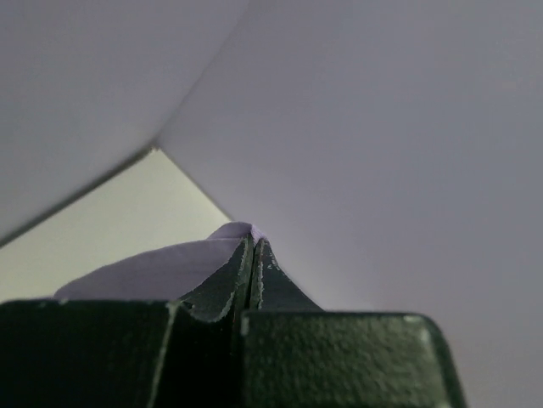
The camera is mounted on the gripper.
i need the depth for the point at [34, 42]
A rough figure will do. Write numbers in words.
two hundred fifty-nine millimetres

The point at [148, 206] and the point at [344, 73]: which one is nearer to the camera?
the point at [344, 73]

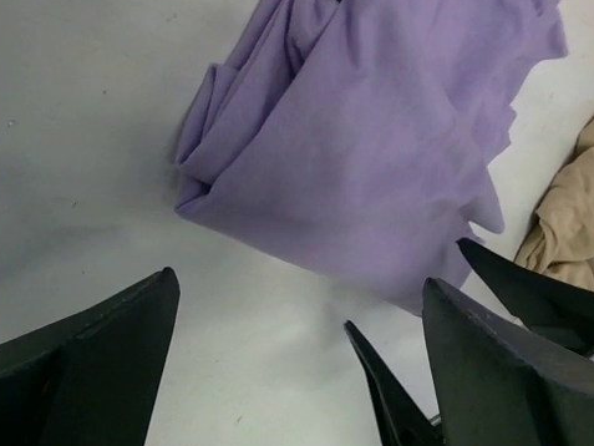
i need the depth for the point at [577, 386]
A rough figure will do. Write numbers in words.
sixty-six millimetres

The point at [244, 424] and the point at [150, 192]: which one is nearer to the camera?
the point at [150, 192]

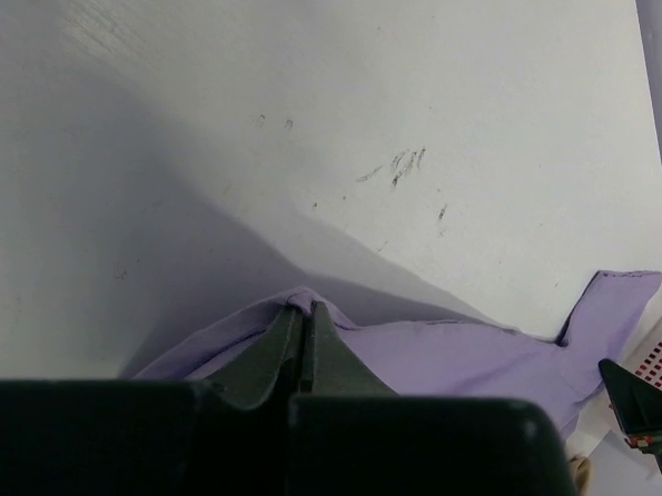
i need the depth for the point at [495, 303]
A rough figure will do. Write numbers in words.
three hundred forty-five millimetres

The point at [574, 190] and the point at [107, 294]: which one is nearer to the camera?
the point at [107, 294]

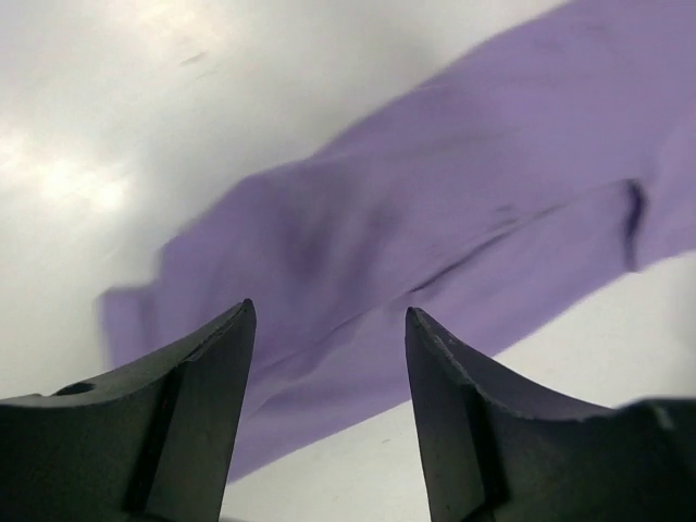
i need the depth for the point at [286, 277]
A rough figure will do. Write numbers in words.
two hundred seventy-three millimetres

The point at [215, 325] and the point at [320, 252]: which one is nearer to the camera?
the point at [215, 325]

